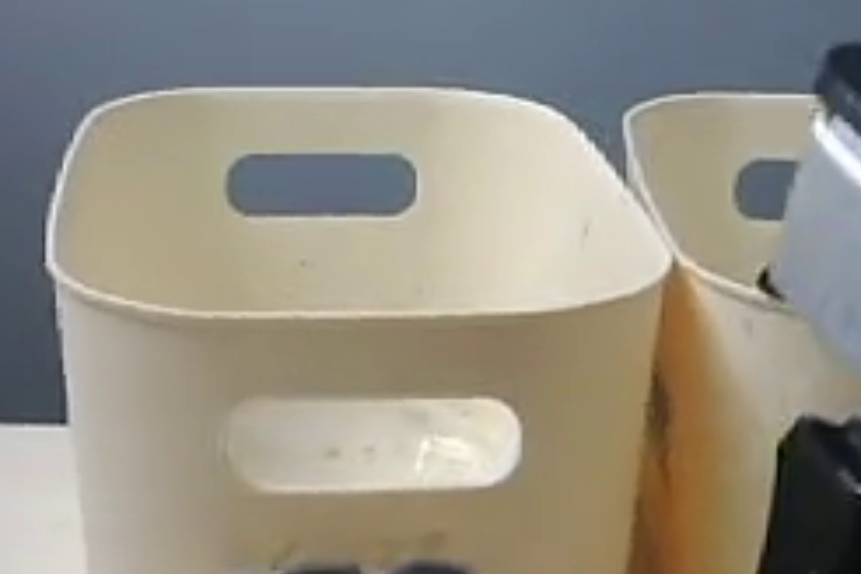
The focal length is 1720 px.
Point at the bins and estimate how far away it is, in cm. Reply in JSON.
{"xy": [362, 285], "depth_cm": 64.6}
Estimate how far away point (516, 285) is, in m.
0.616
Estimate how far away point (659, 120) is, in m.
0.637
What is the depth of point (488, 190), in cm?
63.1
